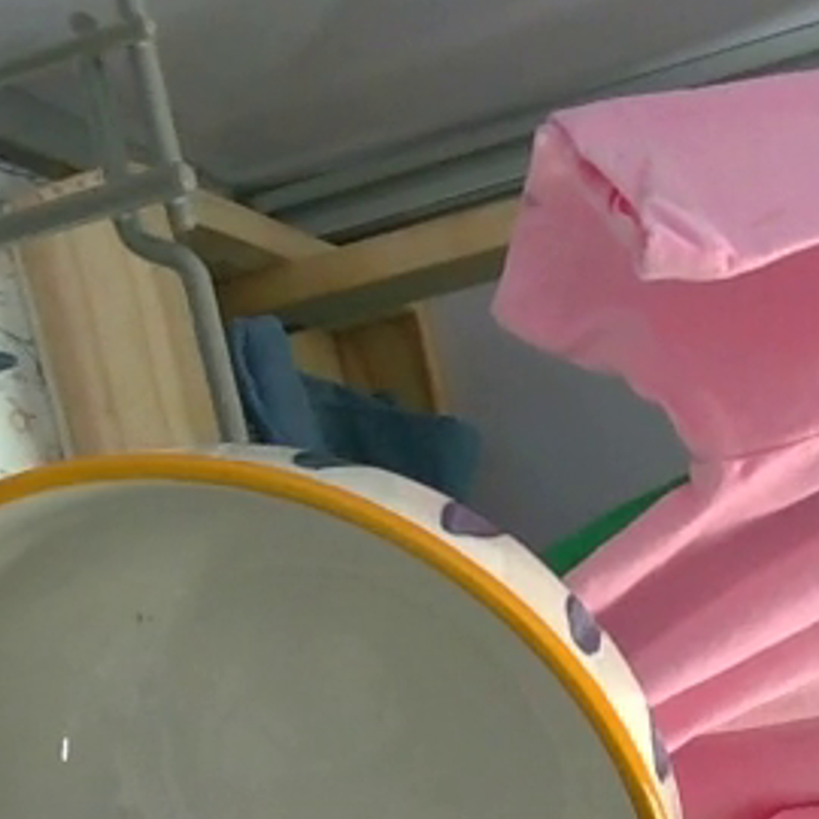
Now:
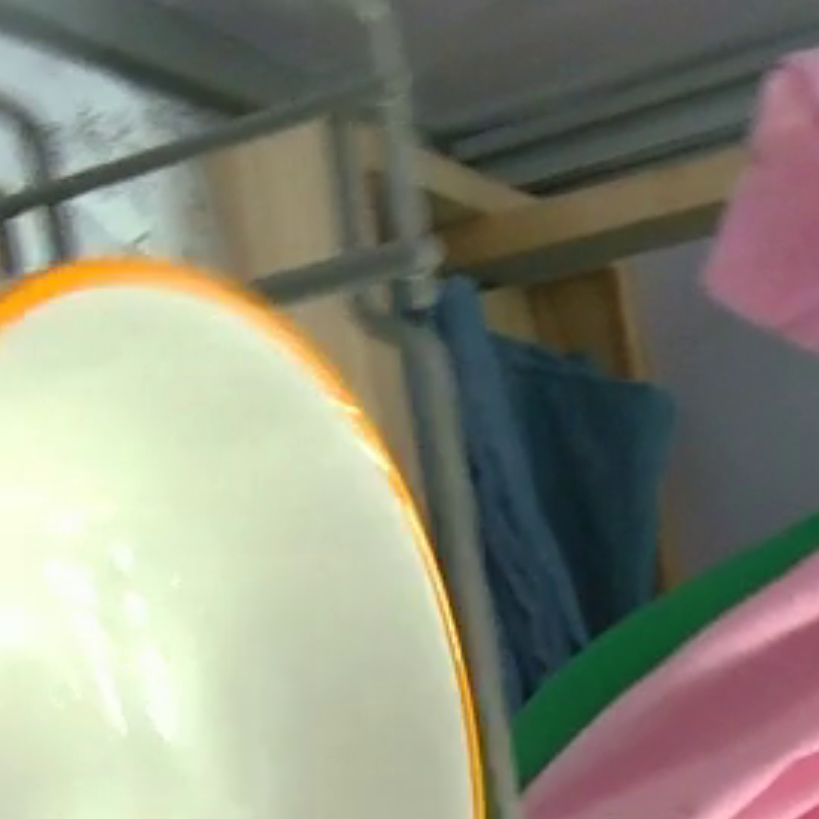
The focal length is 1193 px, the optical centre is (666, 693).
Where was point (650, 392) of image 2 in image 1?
[454, 425]
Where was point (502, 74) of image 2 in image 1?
[298, 131]
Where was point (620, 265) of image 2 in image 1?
[418, 307]
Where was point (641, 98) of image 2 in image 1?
[432, 155]
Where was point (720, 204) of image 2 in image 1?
[506, 246]
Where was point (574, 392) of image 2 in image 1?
[383, 426]
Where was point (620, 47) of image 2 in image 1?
[409, 107]
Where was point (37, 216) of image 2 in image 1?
out of view
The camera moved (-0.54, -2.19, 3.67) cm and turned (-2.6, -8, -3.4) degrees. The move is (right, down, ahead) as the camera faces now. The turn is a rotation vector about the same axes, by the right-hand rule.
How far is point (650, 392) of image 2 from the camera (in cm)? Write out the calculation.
In image 1: (454, 425)
Lens distortion: small
Without the rotation = (454, 425) rotated by (2.6, 8, 3.4) degrees = (639, 364)
Shift in y = 364 - 392 = -28 px
Pixels from centre = 364 - 693 = -329 px
Depth = (focal length * move down - pixels from centre * move ahead) / shift = (1193 * (-2.19) - (-329) * 3.67) / (-28) = (-2612.67 - (-1207.43)) / (-28) = -1405.24 / (-28) = 50.2 cm
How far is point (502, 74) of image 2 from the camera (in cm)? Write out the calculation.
In image 1: (298, 131)
Lens distortion: small
Without the rotation = (298, 131) rotated by (2.6, 8, 3.4) degrees = (503, 66)
Shift in y = 66 - 74 = -8 px, too small to triangulate
Depth ≈ 48.0 cm
